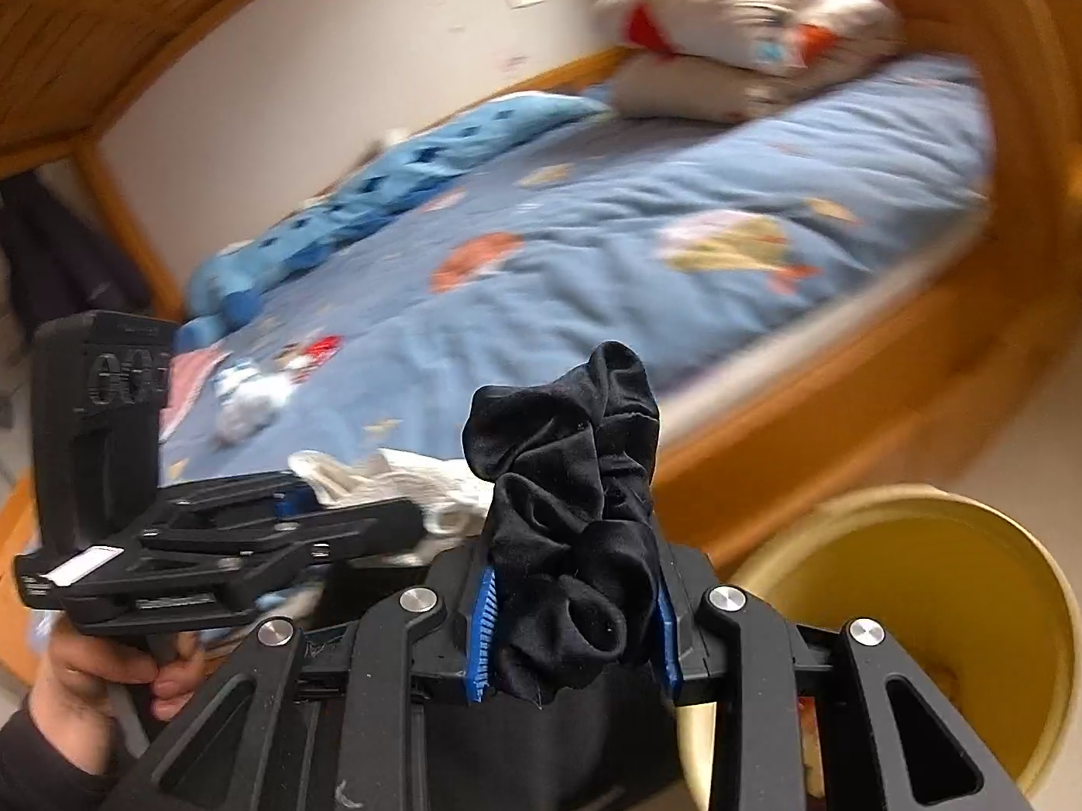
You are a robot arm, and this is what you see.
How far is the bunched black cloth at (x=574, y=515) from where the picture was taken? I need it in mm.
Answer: Estimated at 94mm.
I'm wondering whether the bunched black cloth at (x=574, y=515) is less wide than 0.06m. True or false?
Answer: True
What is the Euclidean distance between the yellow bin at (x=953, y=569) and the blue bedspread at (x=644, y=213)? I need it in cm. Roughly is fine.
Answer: It's about 46cm.
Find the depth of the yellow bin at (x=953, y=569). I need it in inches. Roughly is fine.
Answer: 10in or so.
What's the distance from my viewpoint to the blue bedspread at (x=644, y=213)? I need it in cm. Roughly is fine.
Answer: Around 48cm.
